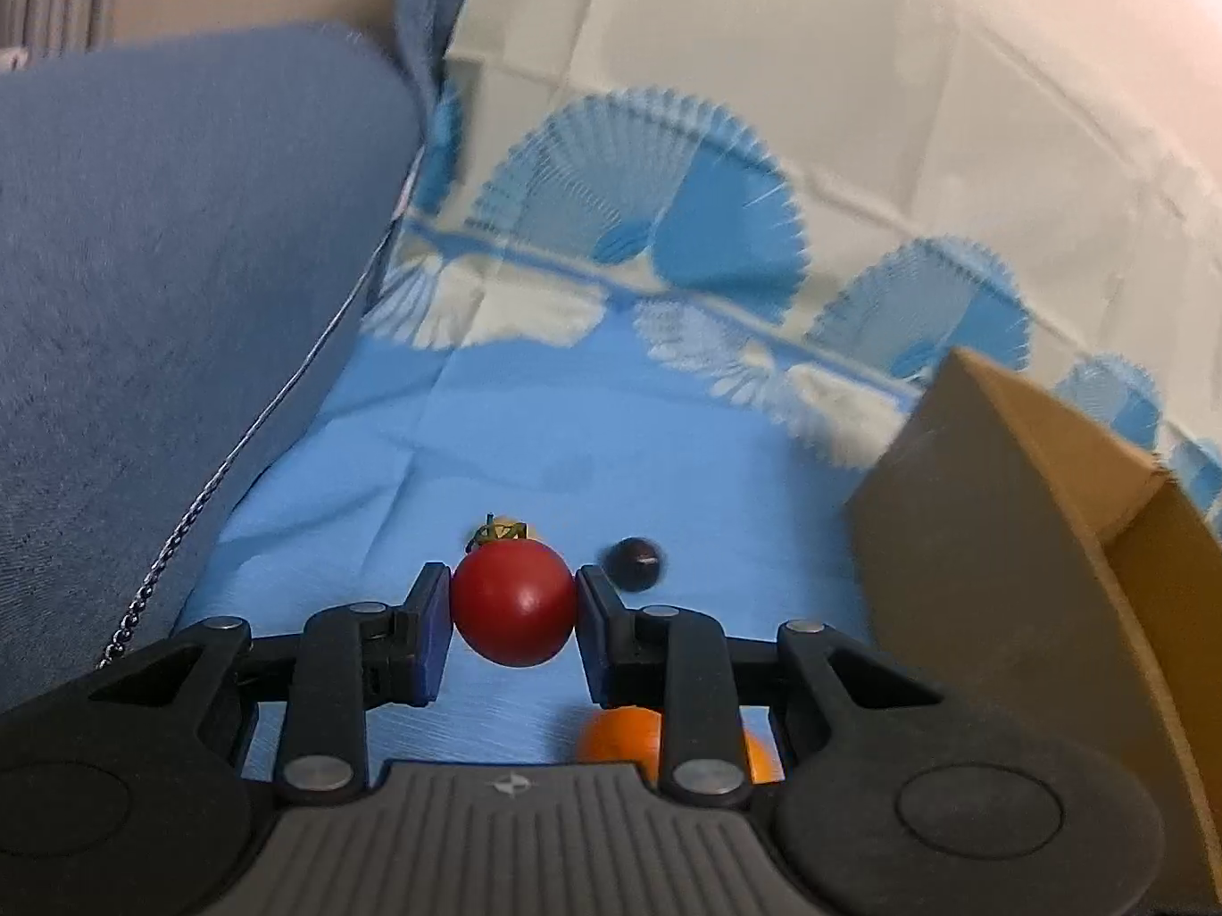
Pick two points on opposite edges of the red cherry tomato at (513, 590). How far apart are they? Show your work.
Actual size ≈ 2.8 cm
Edge pixels: (513, 539), (513, 665)
Apparent size = 665 - 539 = 126 px
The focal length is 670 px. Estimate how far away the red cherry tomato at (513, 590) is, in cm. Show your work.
Depth = focal length × actual size / apparent size = 670 × 2.8 / 126 = 14.9 cm
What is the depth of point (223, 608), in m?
0.219
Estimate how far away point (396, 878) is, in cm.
4.6
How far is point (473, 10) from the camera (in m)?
0.441
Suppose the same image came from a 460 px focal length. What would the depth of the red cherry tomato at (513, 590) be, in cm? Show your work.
Depth = focal length × actual size / apparent size = 460 × 2.8 / 126 = 10.2 cm
